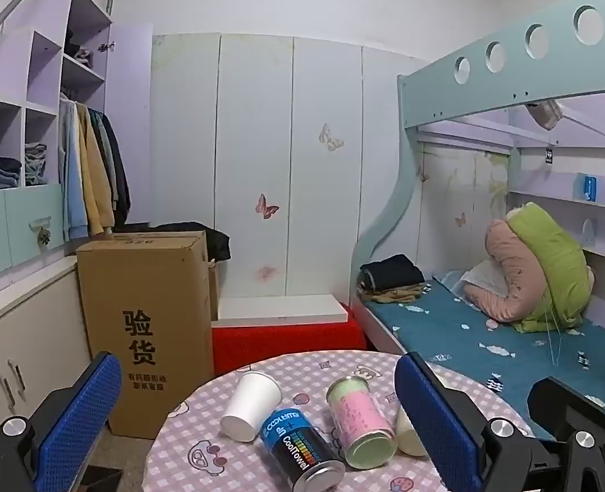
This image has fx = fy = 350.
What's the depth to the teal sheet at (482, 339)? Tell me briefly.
Estimated at 1.3 m.
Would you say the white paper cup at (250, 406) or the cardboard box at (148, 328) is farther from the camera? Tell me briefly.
The farther one is the cardboard box.
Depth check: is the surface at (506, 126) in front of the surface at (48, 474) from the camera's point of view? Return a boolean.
False
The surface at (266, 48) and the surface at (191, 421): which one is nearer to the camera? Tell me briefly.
The surface at (191, 421) is nearer.
